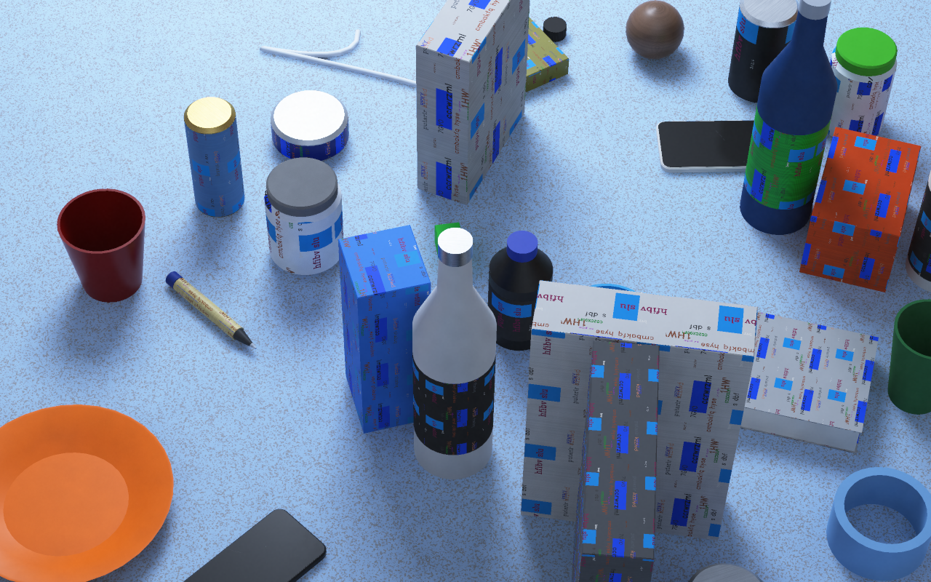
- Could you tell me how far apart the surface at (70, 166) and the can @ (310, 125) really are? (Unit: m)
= 0.26
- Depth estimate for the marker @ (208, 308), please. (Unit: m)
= 2.00
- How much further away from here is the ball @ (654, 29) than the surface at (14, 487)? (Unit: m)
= 0.35
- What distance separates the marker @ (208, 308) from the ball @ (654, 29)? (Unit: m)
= 0.61
